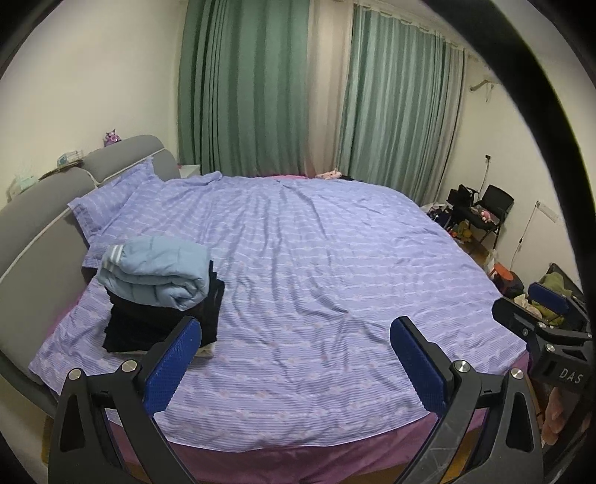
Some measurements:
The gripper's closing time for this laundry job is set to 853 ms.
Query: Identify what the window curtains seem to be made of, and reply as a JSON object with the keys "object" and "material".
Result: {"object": "curtains", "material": "fabric"}
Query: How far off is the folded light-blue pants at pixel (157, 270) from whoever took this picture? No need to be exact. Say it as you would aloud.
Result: forty centimetres
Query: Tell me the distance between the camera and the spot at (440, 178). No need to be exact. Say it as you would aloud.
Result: two hundred fifty-two centimetres
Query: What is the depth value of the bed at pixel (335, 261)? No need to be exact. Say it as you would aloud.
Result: eighty-five centimetres
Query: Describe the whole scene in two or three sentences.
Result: A wide-angle view shows a bedroom with a large bed covered in striped lavender bedding, with a stack of folded clothes on it. Green curtains hang along the far wall, and a black chair and assorted clutter sit on the right. Black gripper jaws with blue pads reach in from the bottom of the picture.
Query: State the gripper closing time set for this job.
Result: 853 ms
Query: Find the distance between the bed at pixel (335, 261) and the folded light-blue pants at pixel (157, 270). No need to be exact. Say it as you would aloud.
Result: sixty-three centimetres
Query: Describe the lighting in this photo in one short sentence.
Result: The room is lit softly and fairly evenly, with the corners a little dimmer.
